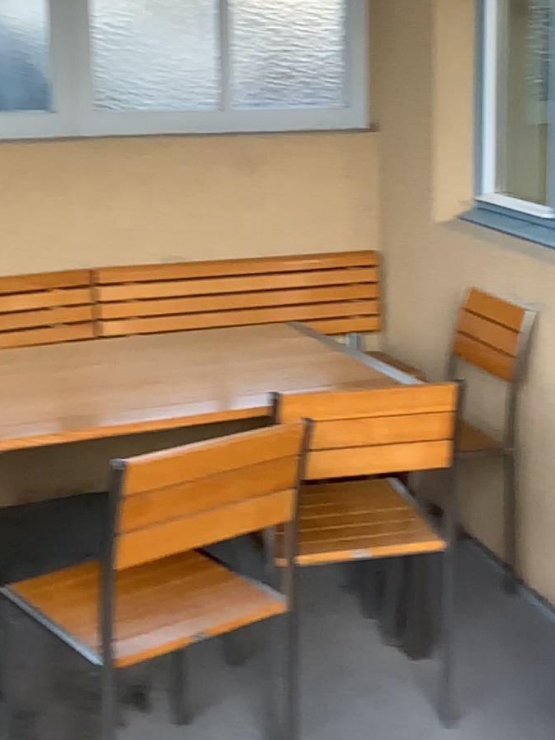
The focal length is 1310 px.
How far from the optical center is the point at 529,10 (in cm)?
437

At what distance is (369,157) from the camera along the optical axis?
490cm

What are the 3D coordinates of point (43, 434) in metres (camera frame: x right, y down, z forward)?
(-0.53, 0.14, 3.03)

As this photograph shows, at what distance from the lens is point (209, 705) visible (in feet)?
10.8

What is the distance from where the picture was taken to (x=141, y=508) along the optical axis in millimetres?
2500

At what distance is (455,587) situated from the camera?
3950 mm

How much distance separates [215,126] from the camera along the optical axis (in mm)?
4829

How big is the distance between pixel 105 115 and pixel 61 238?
0.50m

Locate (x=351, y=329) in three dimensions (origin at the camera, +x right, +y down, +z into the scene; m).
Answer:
(0.28, -0.15, 4.92)

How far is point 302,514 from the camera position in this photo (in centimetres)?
337

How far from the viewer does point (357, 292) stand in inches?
194

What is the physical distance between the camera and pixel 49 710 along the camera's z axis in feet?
10.6

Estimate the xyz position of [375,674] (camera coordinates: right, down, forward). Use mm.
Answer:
(252, 767, 3426)
